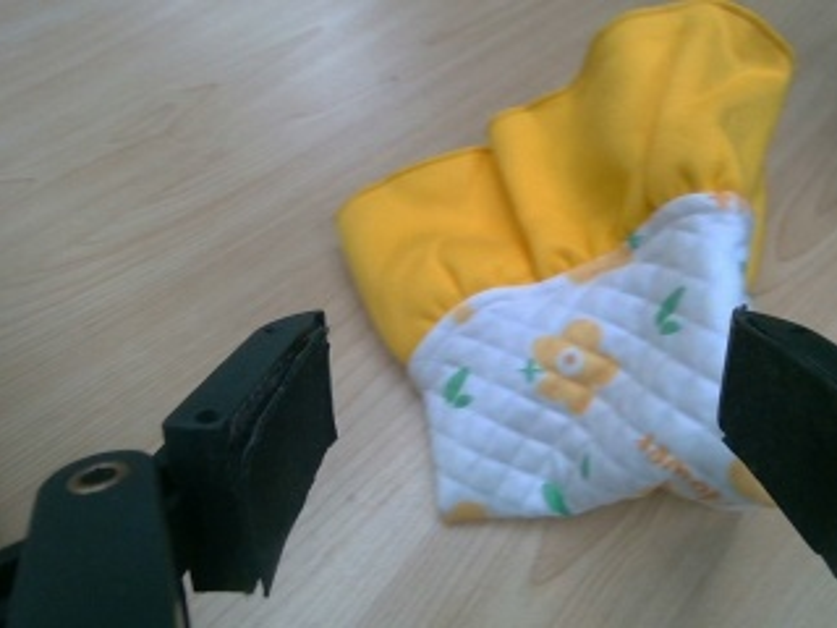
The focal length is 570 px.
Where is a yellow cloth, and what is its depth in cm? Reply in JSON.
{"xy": [508, 210], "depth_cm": 22.3}
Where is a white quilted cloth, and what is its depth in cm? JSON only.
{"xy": [566, 370], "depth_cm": 18.5}
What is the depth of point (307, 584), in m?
0.185
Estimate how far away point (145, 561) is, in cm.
5.2
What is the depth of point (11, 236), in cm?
24.7
